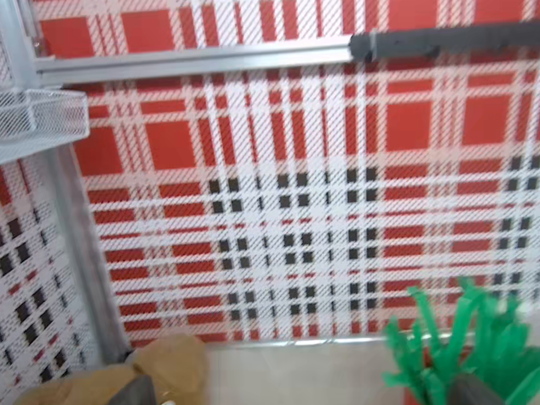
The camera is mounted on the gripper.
Prompt: I wonder if the surface at (265, 81) is further away from the camera than the surface at (216, 213). (Y/N)
Response: N.

Prompt: I wonder if the surface at (537, 68) is further away from the camera than the surface at (492, 190). (Y/N)
Response: N.

Prompt: How far back from the lens is the surface at (170, 110)? Use centimetres. Just the number.
Response: 54

Prompt: The surface at (152, 125) is how far from the camera? Use centimetres. Just the number.
Response: 55

